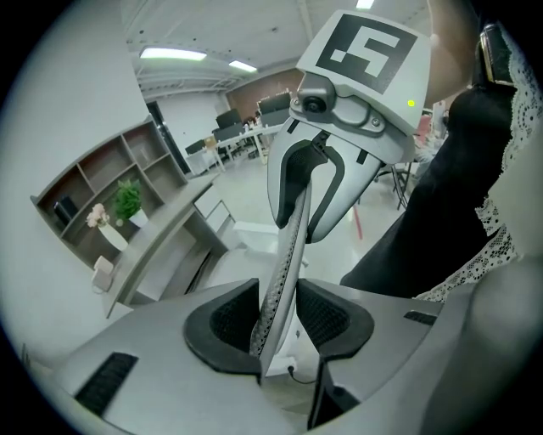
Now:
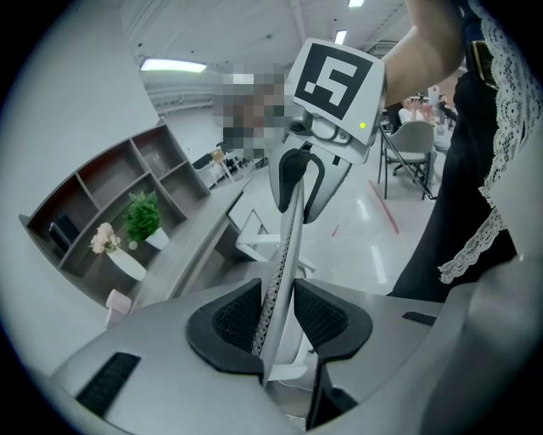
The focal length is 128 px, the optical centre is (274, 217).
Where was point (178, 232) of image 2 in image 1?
[156, 214]
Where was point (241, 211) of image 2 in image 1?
[207, 201]
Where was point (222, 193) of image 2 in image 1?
[195, 183]
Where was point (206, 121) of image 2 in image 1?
[206, 106]
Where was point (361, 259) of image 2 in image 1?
[317, 257]
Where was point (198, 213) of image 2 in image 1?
[173, 199]
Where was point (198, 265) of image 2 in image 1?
[164, 241]
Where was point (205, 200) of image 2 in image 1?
[182, 189]
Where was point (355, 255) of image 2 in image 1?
[313, 252]
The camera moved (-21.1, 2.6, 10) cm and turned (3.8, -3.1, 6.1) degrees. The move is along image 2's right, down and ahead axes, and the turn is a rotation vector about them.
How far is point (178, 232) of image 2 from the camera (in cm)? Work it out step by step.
Same point in image 1: (156, 214)
Lens distortion: too large to triangulate
Estimated depth ≈ 59.3 cm
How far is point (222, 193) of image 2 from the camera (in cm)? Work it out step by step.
Same point in image 1: (195, 183)
Lens distortion: too large to triangulate
Estimated depth ≈ 76.3 cm
